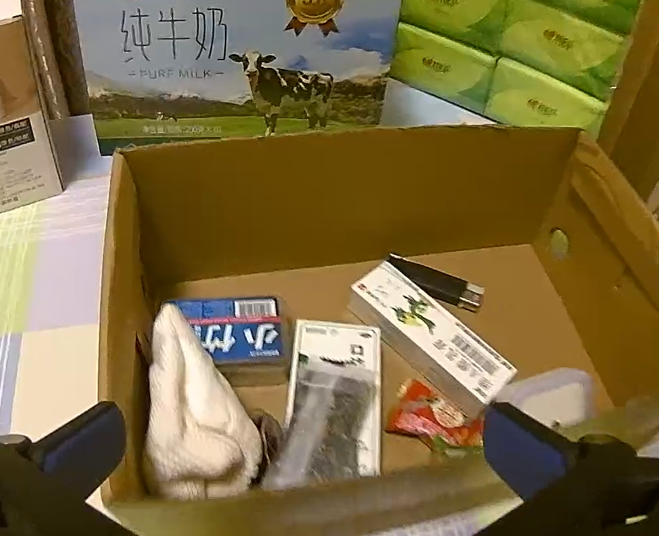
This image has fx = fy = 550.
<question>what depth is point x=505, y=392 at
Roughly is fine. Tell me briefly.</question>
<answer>From the lens, point x=505, y=392 is about 324 mm away.</answer>
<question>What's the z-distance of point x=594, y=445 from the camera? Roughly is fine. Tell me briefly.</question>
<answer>The camera sees point x=594, y=445 at a depth of 89 mm.</answer>
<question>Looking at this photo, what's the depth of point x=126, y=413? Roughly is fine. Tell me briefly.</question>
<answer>The camera sees point x=126, y=413 at a depth of 218 mm.</answer>
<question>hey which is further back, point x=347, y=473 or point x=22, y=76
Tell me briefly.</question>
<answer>Comparing how far point x=347, y=473 and point x=22, y=76 are from the camera, the farther is point x=22, y=76.</answer>
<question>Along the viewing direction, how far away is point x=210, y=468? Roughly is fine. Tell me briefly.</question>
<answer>Seen from the camera, point x=210, y=468 lies at a depth of 235 mm.</answer>
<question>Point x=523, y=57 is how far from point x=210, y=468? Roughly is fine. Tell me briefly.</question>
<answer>Point x=210, y=468 and point x=523, y=57 sit about 493 mm from each other.</answer>
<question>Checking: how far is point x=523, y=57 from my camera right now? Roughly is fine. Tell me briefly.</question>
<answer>The distance between the lens and point x=523, y=57 is 518 mm.</answer>
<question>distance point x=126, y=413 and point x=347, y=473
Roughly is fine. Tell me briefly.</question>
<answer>The straight-line distance between point x=126, y=413 and point x=347, y=473 is 123 mm.</answer>
